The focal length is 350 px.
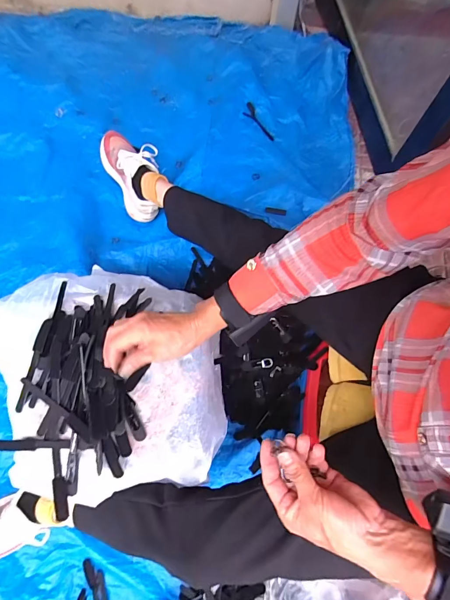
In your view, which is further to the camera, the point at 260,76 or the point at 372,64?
the point at 372,64

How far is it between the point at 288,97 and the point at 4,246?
0.93 m

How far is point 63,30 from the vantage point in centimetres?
109.7

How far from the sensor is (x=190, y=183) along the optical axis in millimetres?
958

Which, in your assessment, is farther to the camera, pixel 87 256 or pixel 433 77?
pixel 433 77

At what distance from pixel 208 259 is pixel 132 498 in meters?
0.54

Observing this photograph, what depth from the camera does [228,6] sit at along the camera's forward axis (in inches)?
46.54

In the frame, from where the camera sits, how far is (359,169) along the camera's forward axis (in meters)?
1.01

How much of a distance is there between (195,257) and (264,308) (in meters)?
0.50

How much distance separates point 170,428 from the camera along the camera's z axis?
51.8cm

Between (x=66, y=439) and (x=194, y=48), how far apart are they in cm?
123.3

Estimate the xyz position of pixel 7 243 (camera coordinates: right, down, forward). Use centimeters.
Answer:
(-55.7, -14.4, 88.5)

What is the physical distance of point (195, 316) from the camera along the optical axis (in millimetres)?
423

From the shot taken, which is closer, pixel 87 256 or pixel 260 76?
pixel 87 256

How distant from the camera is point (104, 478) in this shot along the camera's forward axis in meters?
0.50

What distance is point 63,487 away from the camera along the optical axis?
1.608 feet

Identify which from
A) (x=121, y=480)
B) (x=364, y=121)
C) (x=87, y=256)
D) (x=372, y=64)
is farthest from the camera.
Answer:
(x=372, y=64)

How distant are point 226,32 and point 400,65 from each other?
2.062ft

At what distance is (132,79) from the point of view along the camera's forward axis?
1079mm

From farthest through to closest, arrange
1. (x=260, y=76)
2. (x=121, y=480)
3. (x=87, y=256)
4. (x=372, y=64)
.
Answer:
(x=372, y=64) > (x=260, y=76) > (x=87, y=256) > (x=121, y=480)

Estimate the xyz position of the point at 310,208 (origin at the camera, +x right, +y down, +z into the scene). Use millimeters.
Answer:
(230, -245, 928)

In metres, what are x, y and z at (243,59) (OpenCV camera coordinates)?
(0.058, -0.765, 1.103)

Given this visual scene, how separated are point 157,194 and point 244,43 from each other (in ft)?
2.36
